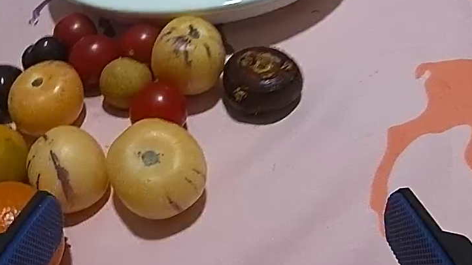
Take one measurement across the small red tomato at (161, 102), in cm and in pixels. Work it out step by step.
Actual size ≈ 2.7 cm
Endpoints: (131, 101), (186, 103)
Apparent size = √((186 − 131)² + (103 − 101)²) = 55 px
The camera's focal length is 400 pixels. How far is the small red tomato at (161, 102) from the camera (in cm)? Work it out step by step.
Depth = focal length × actual size ÷ apparent size = 400 × 2.7 ÷ 55 = 19.6 cm
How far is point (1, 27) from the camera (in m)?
0.291
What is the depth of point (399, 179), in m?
0.171
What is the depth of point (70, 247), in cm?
16.0
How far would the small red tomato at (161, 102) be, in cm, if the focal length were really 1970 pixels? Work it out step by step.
Depth = focal length × actual size ÷ apparent size = 1970 × 2.7 ÷ 55 = 96.7 cm
